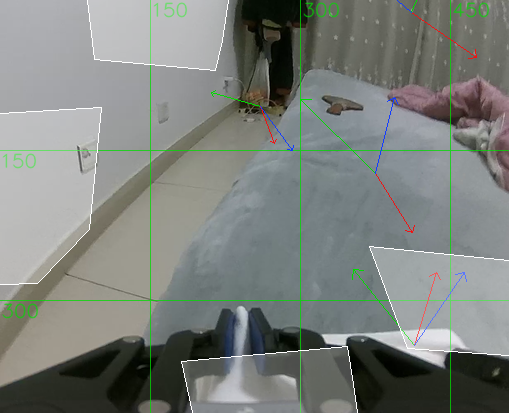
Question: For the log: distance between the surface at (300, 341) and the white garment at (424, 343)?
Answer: Roughly 124 millimetres

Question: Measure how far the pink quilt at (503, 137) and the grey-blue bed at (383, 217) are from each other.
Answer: Roughly 539 millimetres

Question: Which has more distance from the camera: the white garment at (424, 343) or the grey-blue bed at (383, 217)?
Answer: The grey-blue bed

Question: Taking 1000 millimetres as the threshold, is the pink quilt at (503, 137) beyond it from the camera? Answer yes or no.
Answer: No

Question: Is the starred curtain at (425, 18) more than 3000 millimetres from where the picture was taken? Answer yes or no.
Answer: No

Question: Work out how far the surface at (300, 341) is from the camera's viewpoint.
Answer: Roughly 92 millimetres

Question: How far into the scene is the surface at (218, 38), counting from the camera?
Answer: Roughly 1759 millimetres

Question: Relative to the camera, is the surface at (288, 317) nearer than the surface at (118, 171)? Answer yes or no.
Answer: Yes

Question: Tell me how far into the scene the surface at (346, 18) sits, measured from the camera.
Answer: Roughly 1972 millimetres

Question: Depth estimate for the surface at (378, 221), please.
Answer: Roughly 313 millimetres

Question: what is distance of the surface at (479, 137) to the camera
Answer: Roughly 696 millimetres

